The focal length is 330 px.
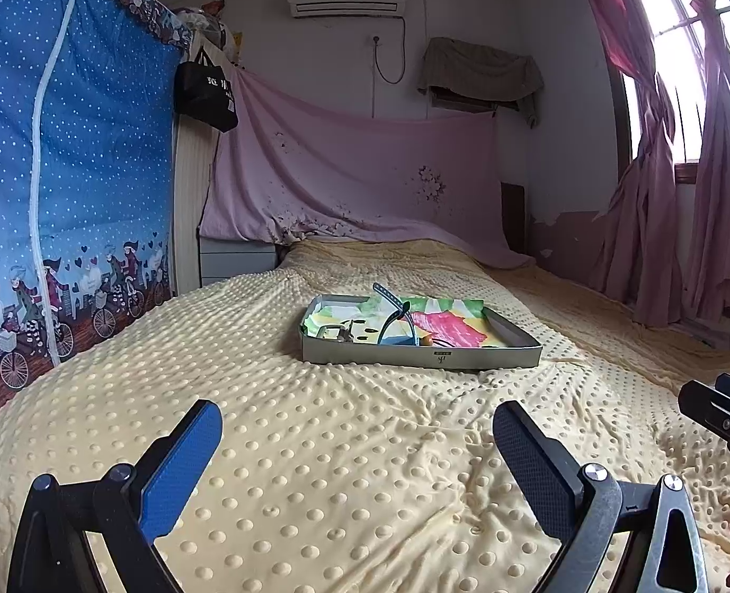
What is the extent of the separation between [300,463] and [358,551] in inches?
3.81

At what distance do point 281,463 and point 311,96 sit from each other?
82.70 inches

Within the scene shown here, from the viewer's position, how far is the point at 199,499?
179 millimetres

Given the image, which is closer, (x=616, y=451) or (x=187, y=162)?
(x=616, y=451)

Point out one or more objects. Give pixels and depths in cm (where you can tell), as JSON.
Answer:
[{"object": "blue dotted fabric wardrobe", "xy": [45, 179]}, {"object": "black bag", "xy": [204, 91], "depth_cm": 108.7}, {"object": "pink sheet", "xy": [353, 179], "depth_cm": 181.5}, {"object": "dark blue watch strap", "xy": [403, 309]}, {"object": "yellow dotted blanket", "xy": [342, 471], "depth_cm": 23.2}, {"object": "shallow grey box", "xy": [416, 357], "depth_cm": 41.3}]

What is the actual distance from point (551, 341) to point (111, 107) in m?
1.343

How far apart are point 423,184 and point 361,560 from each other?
1.928 m

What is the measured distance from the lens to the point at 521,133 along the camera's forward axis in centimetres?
180.9

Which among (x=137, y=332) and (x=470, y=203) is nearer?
(x=137, y=332)

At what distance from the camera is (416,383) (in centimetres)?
37.2

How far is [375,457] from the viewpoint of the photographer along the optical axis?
0.834 ft

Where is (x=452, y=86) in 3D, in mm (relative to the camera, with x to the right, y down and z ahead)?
(545, -1299, 1665)

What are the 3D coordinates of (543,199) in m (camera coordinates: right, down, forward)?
(1.094, -0.603, 1.732)

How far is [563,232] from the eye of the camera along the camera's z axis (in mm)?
1541

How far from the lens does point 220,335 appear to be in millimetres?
446

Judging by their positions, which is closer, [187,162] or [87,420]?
[87,420]

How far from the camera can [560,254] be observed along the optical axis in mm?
1579

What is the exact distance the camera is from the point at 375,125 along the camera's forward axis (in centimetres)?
181.9
